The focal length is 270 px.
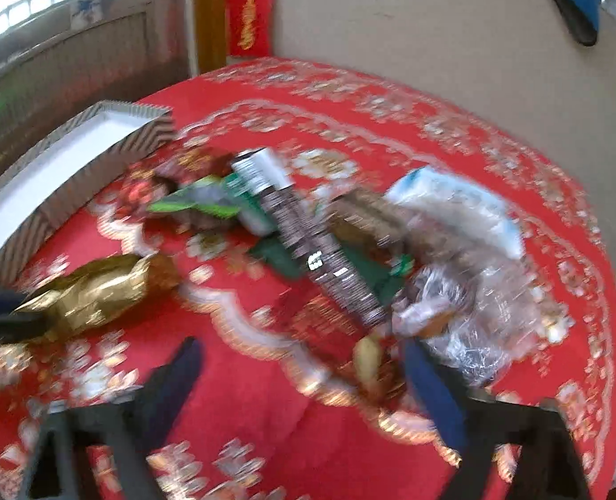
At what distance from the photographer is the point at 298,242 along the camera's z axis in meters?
0.16

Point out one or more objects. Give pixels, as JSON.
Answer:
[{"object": "clear bags", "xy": [453, 309]}]

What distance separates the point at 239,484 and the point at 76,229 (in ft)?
0.79

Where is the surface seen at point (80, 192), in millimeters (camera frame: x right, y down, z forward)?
(-216, -59, 190)

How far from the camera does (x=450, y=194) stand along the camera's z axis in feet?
0.48

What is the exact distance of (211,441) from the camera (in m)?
0.11

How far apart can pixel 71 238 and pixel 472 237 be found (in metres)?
0.32

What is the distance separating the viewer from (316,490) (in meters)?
0.10

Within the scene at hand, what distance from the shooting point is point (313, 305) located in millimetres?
136

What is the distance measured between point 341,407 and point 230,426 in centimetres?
5.8

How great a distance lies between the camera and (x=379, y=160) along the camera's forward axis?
0.876 feet

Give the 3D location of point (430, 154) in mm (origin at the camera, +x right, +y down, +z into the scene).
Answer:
(145, -115, 291)

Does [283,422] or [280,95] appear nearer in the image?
[283,422]

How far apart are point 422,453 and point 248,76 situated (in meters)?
0.58

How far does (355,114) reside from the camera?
1.115 feet

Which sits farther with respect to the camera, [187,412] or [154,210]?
[154,210]

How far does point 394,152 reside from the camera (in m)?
0.28
